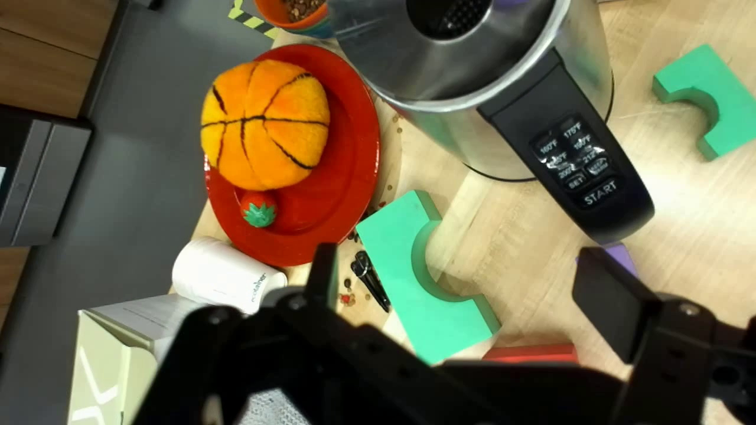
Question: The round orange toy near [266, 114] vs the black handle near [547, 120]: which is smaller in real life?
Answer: black handle

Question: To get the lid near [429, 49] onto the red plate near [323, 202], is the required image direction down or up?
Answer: down

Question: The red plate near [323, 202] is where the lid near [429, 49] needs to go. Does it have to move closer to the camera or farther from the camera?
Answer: farther

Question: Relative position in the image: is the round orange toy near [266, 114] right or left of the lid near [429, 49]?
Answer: left

